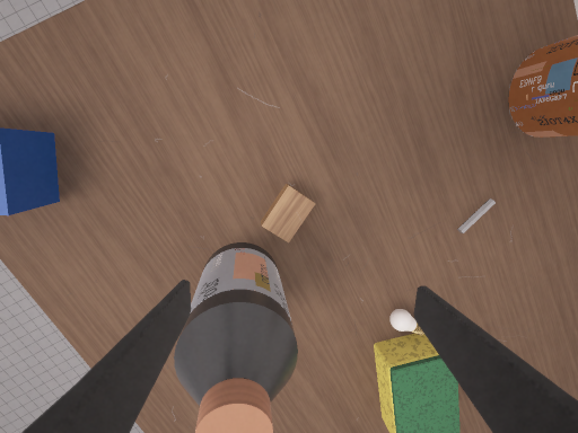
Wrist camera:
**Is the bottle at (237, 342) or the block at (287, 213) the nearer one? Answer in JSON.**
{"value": "bottle"}

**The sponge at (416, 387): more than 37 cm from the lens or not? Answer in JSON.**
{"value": false}

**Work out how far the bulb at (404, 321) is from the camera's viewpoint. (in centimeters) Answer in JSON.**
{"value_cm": 27.0}

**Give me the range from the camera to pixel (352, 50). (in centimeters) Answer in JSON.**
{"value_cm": 23.2}

